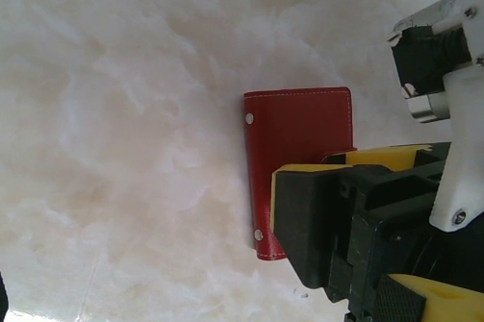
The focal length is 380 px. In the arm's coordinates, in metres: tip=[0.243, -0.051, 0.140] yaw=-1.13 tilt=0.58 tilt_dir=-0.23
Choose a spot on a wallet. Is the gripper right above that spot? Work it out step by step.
Wallet: at (294, 139)
Spot straight below the gripper: (103, 211)
Gap right in the image ≈ 0.113 m
Gap up in the image ≈ 0.041 m
Image right, in the arm's axes = (cos(yaw), sin(yaw)) = (cos(-1.13), sin(-1.13)) = (0.427, -0.904)
Image up, in the arm's axes = (-sin(yaw), cos(yaw)) = (0.904, 0.427)
Move = gap right · image right + gap up · image up = 0.113 · (0.427, -0.904) + 0.041 · (0.904, 0.427) = (0.085, -0.085) m
Goal = tip + move = (0.243, -0.051) + (0.085, -0.085) = (0.328, -0.136) m
Length of the move = √(0.085² + (-0.085)²) = 0.120 m
Lined up (within 0.02 m)? 0.120 ≥ 0.02, so no
